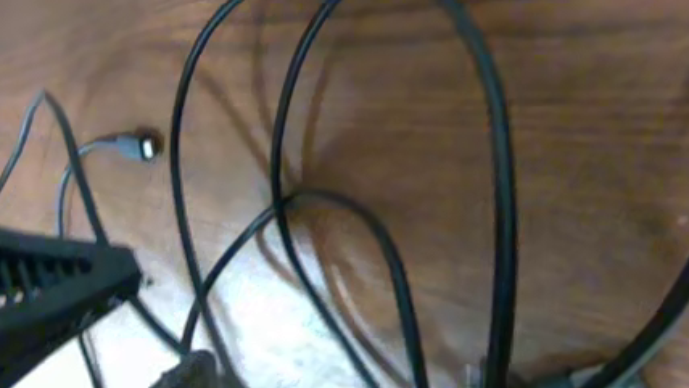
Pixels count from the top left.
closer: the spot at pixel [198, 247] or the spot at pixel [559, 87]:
spot at pixel [559, 87]
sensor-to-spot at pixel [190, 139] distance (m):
0.23
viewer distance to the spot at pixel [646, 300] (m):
0.11
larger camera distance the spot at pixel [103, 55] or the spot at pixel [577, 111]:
spot at pixel [103, 55]
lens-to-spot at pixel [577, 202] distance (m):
0.12
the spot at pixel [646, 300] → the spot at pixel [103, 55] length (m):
0.28
